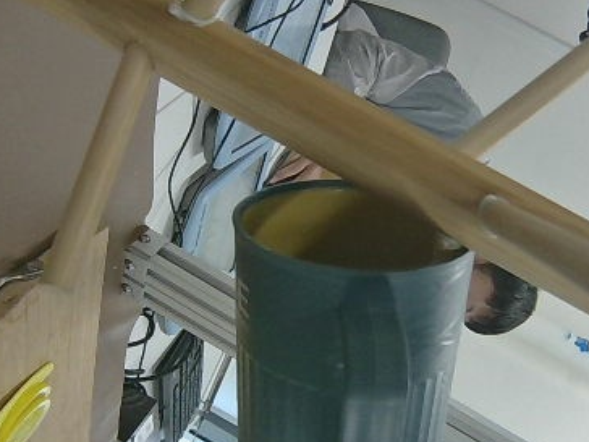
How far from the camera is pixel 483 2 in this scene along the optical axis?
8.042 feet

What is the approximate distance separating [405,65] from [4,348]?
118.0cm

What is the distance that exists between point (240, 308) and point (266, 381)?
0.93 inches

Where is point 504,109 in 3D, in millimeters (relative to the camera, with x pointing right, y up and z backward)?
(69, 37, -246)

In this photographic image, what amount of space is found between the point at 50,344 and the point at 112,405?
0.958 feet

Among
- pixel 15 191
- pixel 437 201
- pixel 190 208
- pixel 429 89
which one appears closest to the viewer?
pixel 437 201

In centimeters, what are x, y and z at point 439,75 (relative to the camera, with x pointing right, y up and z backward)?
(29.6, 29.7, -153.6)

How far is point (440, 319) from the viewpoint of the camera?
0.225 meters

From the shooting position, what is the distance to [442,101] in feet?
4.965

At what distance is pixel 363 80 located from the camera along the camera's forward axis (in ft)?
4.924

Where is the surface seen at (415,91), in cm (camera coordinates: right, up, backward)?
(24.4, 26.2, -152.6)

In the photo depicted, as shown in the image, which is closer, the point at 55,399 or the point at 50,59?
the point at 50,59

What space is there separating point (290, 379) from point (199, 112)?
0.743 m

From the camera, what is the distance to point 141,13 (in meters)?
0.238

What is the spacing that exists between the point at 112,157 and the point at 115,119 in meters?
0.012

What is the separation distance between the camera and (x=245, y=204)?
0.255 metres

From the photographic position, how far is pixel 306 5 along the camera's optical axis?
98.1 cm

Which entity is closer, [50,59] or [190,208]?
[50,59]

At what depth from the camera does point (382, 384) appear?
0.188 m

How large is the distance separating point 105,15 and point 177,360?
112.8cm

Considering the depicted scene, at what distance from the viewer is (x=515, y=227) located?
208mm

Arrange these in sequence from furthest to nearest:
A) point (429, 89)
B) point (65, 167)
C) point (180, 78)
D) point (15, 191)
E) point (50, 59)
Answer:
point (429, 89) → point (65, 167) → point (15, 191) → point (50, 59) → point (180, 78)

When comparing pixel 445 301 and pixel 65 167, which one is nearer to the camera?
pixel 445 301
